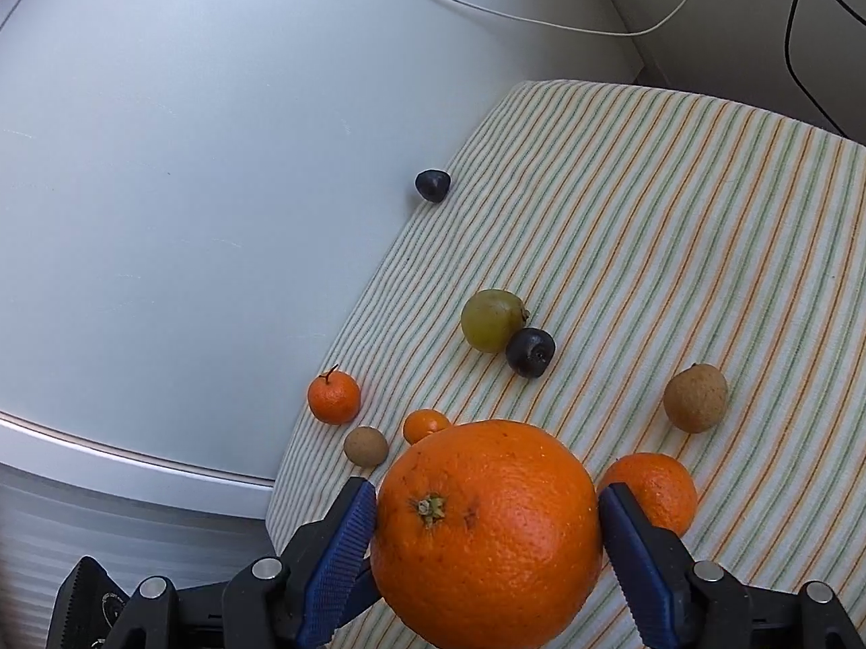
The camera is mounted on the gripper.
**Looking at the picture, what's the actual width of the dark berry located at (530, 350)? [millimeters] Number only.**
21

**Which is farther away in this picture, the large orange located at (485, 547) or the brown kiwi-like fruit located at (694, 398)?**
brown kiwi-like fruit

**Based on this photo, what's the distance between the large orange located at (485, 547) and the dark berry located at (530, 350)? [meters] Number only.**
0.115

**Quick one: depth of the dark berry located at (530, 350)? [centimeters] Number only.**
19.0

